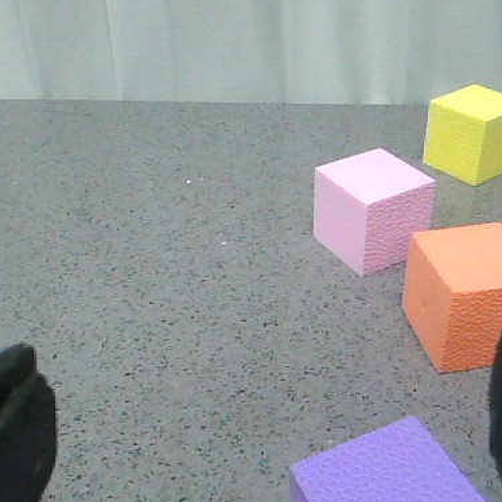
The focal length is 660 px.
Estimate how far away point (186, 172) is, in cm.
59.1
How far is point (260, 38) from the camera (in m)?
0.692
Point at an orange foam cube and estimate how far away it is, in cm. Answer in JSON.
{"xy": [473, 276], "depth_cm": 36.1}
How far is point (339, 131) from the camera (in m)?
0.665
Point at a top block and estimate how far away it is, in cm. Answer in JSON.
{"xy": [475, 123], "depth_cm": 54.2}
